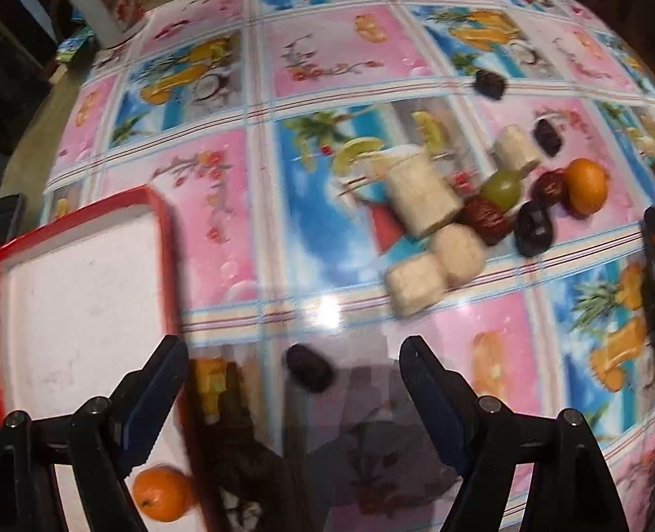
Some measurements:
- How much farther than pixel (325, 425) is pixel (72, 276) from the camera? Give it in mm. Reply in plain English.
- Depth difference is 27 millimetres.
- How much farther than pixel (343, 502) is pixel (202, 131) from the camera? Give it in mm. Reply in plain English.
- Depth difference is 70 millimetres.
- Could you tell me how far apart pixel (72, 276) and pixel (545, 226) really are? Give it in mm. Reply in plain English.
- About 308 millimetres.
- Estimate how far from the lens pixel (536, 205) is. Give it in mm. Reply in plain English.
- Estimated at 154 millimetres.
- Find the distance between pixel (536, 205) and pixel (28, 332). Give it in mm. Reply in plain English.
- My estimate is 366 millimetres.
- What's the distance to pixel (545, 226) from the camera position? Give it in mm. Reply in plain English.
- 150 millimetres from the camera.
- Tell me the distance from the viewpoint to pixel (28, 332). Give it in mm. Reply in plain English.
- 167 millimetres from the camera.
